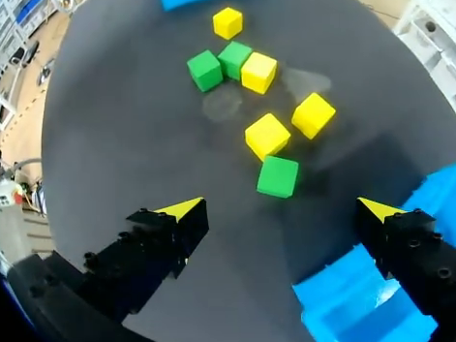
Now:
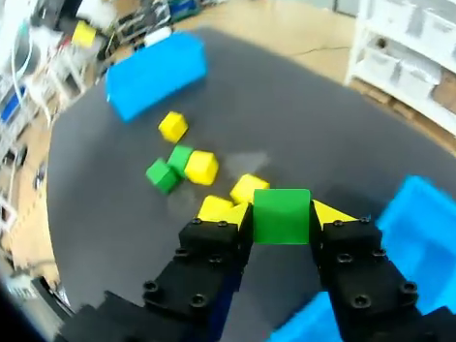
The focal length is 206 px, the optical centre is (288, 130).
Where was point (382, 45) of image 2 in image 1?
[430, 28]
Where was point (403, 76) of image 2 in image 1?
[439, 65]
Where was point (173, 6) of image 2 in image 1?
out of view
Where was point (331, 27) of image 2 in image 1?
out of view
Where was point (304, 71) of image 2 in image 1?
[373, 17]
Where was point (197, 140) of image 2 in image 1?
[253, 43]
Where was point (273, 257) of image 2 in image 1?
[319, 193]
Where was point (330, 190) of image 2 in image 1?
[385, 139]
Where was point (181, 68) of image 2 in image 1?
out of view
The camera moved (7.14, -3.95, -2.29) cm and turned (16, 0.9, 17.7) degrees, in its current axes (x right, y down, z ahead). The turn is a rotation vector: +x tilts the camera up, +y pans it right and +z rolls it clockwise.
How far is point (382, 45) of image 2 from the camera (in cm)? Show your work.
Same point in image 1: (430, 28)
Lens distortion: too large to triangulate
Depth by eye ≈ 121.3 cm
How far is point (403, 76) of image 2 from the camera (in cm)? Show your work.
Same point in image 1: (439, 65)
Lens distortion: too large to triangulate
Depth by eye ≈ 120.8 cm
